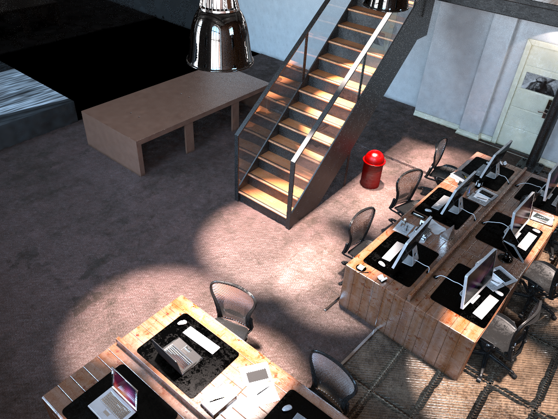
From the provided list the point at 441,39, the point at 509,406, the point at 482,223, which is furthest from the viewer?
the point at 441,39

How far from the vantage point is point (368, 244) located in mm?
6935

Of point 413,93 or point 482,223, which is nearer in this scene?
point 482,223

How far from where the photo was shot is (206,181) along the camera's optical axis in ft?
28.9

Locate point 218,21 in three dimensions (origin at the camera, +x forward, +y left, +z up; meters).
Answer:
(2.91, 0.37, 1.13)

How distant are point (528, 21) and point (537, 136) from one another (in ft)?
7.46

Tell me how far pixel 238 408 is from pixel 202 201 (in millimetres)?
4364

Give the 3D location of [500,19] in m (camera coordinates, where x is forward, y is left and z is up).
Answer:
(9.27, -4.25, 3.63)

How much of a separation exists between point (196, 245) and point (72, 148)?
12.7 feet

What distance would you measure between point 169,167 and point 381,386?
5535 millimetres

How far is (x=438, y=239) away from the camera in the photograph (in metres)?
6.70

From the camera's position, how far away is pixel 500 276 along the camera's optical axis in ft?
20.1

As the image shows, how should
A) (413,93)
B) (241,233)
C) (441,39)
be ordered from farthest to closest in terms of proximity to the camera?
(413,93) > (441,39) > (241,233)

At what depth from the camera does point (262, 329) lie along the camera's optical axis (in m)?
6.22

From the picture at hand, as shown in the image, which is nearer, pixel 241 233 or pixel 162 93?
pixel 241 233

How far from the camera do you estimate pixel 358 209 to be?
837 centimetres

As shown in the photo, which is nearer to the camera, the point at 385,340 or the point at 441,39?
the point at 385,340

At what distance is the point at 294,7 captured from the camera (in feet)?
41.8

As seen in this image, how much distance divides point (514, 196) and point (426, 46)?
482 centimetres

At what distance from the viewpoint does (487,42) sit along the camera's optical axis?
9.60m

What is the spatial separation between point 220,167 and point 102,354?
489cm

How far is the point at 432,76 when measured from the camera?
10795 mm

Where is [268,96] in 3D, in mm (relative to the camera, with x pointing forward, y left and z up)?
(7848, 164, 1836)
